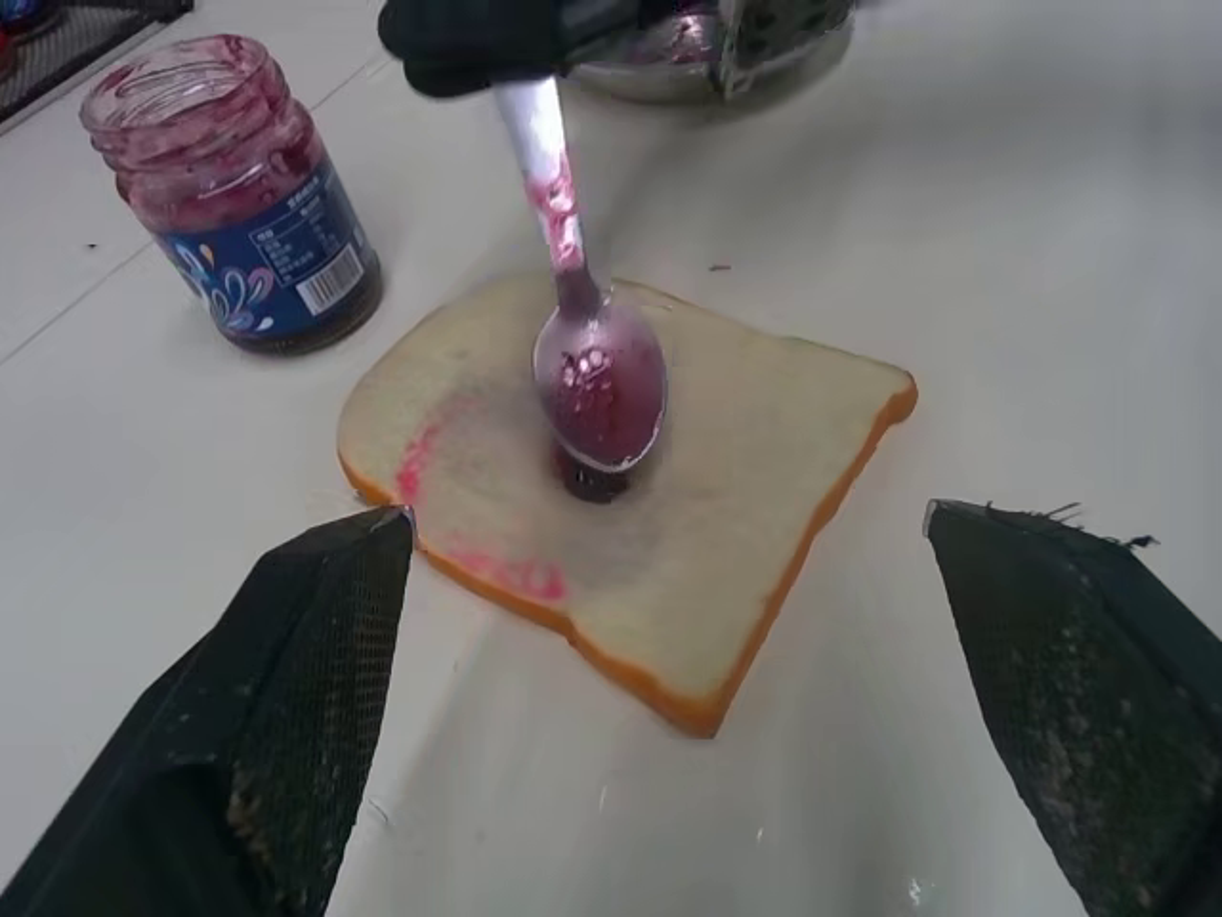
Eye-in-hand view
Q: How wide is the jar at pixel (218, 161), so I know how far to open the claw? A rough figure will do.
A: About 5 centimeters
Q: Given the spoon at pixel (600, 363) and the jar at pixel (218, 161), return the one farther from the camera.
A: The jar
